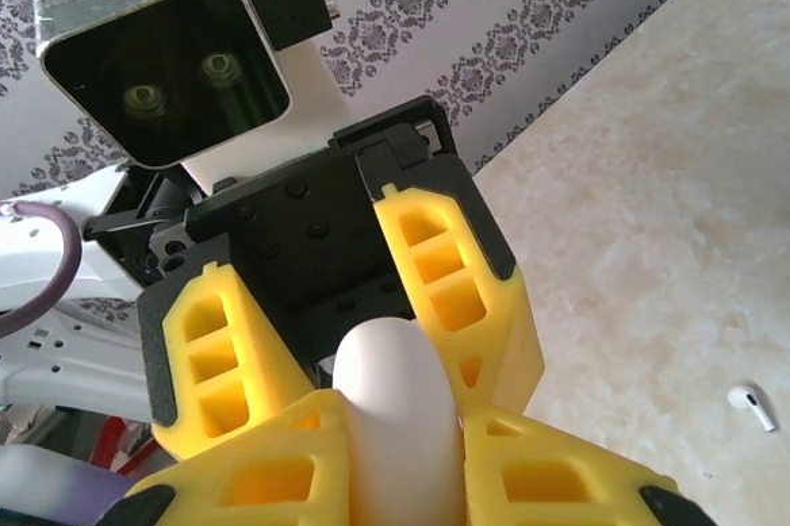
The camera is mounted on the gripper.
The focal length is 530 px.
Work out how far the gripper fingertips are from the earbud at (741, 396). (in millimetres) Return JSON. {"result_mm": 342}
